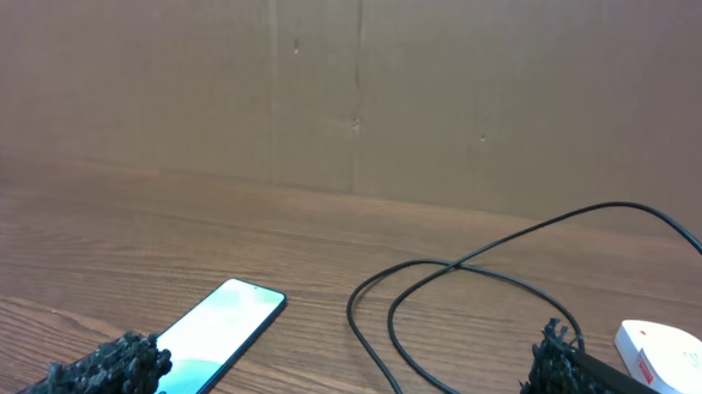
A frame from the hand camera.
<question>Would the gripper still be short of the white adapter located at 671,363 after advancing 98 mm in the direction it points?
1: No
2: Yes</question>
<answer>2: Yes</answer>
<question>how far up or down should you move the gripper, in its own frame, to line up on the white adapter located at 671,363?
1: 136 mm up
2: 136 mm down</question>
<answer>2: 136 mm down</answer>
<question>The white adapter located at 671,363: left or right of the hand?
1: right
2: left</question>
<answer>1: right</answer>
